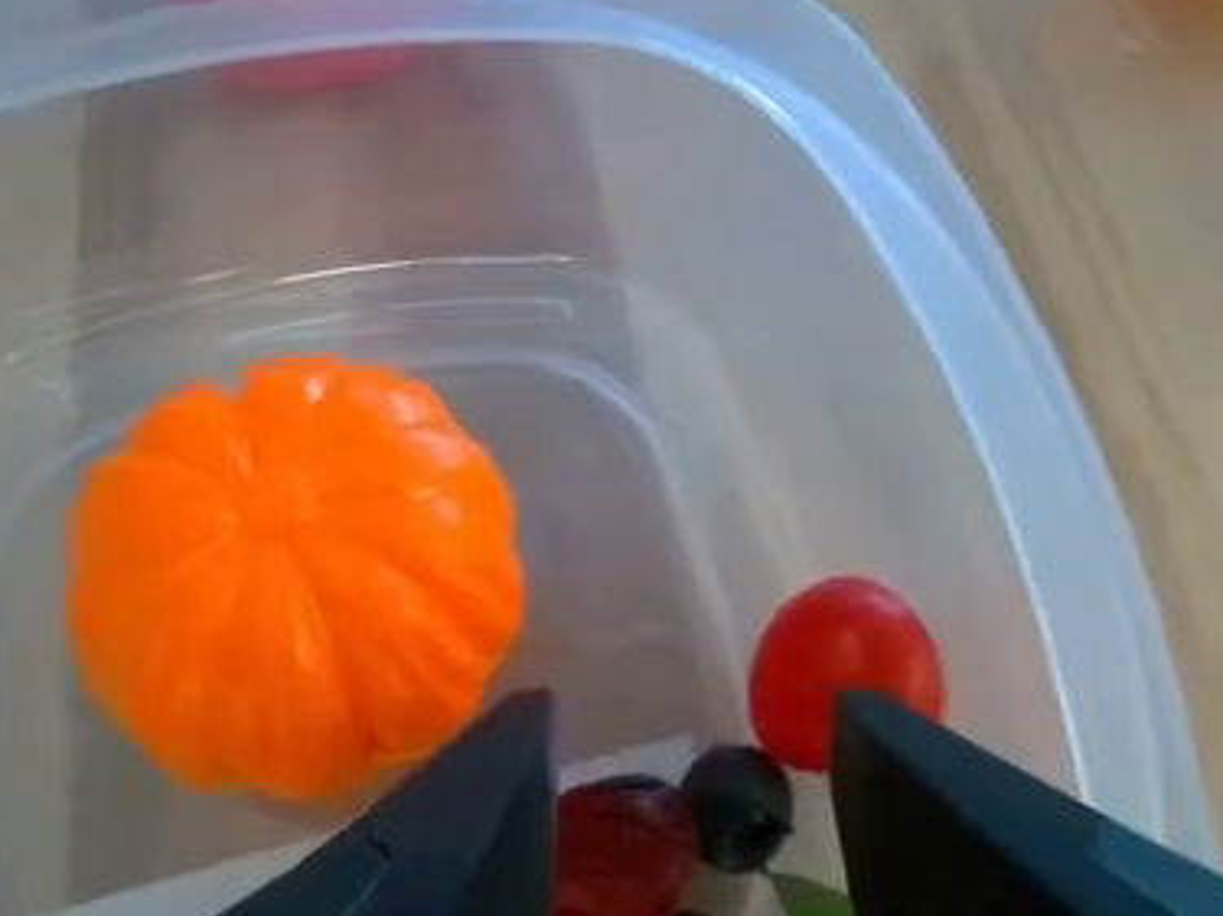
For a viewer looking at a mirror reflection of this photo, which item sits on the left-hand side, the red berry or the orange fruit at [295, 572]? the red berry
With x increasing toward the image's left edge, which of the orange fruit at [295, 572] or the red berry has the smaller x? the red berry
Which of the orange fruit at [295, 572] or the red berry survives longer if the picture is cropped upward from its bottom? the orange fruit
